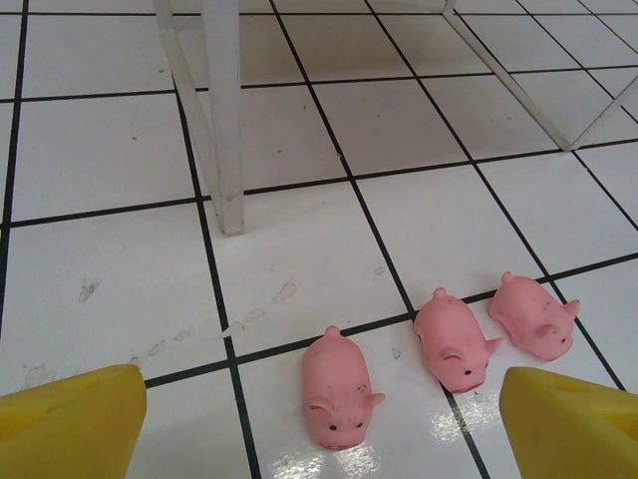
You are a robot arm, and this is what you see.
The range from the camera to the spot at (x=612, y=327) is 236 mm.
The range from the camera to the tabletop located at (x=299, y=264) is 224 mm.
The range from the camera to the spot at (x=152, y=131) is 259 mm.
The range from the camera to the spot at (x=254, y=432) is 175 mm.
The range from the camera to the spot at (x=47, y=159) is 234 mm.
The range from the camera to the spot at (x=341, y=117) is 298 mm.
